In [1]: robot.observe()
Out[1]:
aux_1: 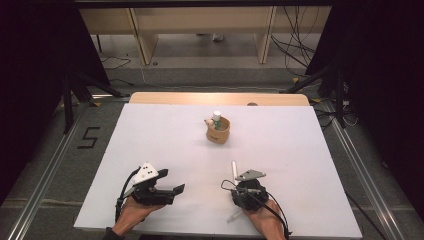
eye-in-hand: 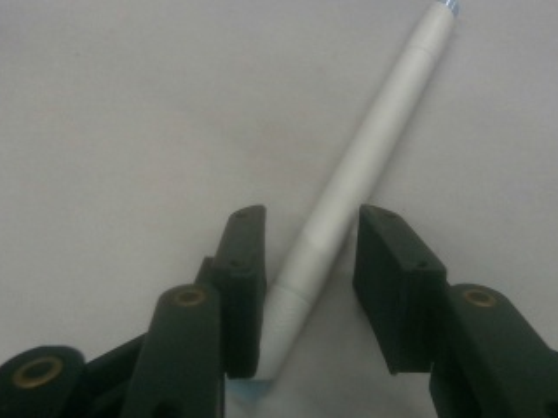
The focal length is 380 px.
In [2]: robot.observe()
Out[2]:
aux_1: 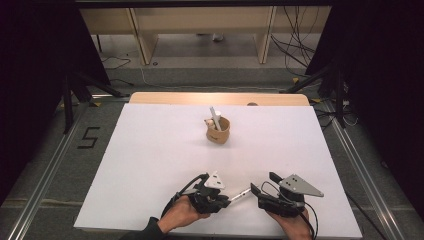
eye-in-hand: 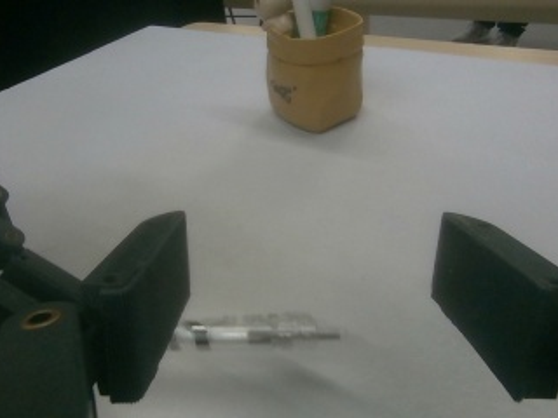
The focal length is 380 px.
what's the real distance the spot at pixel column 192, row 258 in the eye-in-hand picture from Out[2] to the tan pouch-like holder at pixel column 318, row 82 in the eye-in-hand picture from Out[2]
16.0 centimetres
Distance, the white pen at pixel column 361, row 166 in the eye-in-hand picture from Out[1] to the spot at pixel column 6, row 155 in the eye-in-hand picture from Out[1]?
12.0 centimetres
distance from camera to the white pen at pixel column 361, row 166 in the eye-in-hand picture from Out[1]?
12.2 centimetres
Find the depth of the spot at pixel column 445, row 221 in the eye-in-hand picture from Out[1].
11.7 centimetres
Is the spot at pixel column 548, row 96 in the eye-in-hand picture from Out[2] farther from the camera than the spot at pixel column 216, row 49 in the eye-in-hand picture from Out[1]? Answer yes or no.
Yes
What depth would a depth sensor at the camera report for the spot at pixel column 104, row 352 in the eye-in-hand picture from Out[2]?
6.7 centimetres
